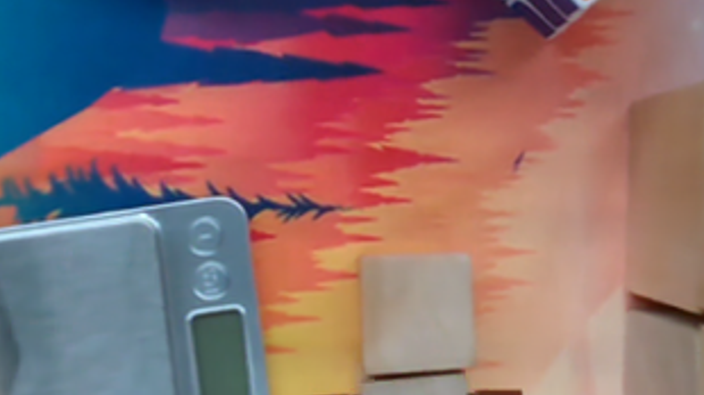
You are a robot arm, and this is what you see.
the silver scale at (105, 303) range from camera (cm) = 28.3
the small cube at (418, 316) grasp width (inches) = 1.2
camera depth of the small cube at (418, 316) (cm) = 27.6
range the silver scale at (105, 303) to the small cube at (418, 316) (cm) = 8.7
